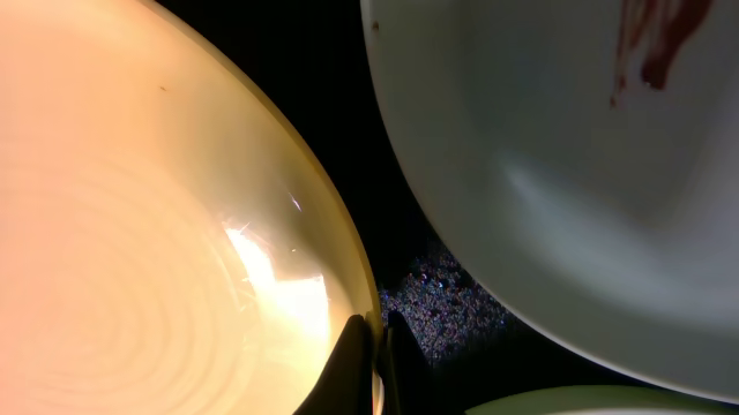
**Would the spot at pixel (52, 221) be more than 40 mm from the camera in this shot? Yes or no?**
Yes.

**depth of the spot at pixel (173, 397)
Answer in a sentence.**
The spot at pixel (173, 397) sits about 119 mm away.

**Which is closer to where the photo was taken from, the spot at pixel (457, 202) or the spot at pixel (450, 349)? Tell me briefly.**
Looks like the spot at pixel (457, 202).

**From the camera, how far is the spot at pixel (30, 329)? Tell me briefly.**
About 110 mm.

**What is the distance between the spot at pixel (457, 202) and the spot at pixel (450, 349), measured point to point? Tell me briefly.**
Somewhere around 56 mm.

